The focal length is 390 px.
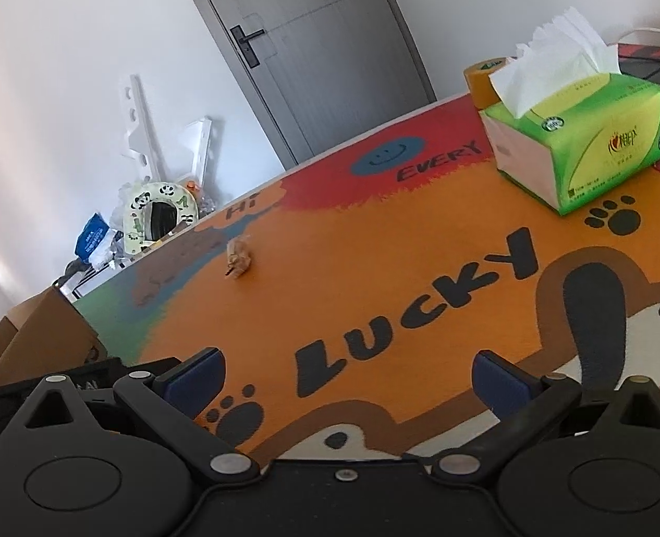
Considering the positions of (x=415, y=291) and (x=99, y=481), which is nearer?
(x=99, y=481)

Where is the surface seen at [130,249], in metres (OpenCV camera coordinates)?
(-0.948, -0.084, 1.677)

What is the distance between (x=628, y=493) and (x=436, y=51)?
179.2cm

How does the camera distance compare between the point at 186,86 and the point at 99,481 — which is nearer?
the point at 99,481

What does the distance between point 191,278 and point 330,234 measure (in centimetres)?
17.6

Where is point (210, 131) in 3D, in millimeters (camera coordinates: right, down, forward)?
(-570, -642, 1709)

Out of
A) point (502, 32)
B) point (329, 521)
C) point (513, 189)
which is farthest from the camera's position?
point (502, 32)

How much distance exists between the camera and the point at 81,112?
1.61 metres

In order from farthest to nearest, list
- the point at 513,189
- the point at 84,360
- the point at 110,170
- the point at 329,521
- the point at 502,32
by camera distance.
the point at 110,170 → the point at 502,32 → the point at 84,360 → the point at 513,189 → the point at 329,521

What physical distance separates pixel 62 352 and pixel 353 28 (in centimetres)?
183.9

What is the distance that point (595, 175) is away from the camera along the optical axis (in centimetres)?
20.8

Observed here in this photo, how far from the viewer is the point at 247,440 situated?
20.7 cm

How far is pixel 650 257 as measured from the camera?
0.17m

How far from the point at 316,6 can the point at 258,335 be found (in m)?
1.80

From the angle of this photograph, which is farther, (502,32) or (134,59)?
(134,59)

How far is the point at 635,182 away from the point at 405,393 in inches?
8.78

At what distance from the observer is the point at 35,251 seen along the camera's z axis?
1954 millimetres

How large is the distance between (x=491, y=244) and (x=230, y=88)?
70.26 inches

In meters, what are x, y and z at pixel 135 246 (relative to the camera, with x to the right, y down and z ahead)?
(-0.918, -0.098, 1.678)

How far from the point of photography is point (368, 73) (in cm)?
174.9

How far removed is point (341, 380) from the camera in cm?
21.5

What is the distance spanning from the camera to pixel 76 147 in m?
1.69

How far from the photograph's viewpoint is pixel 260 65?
1661 mm
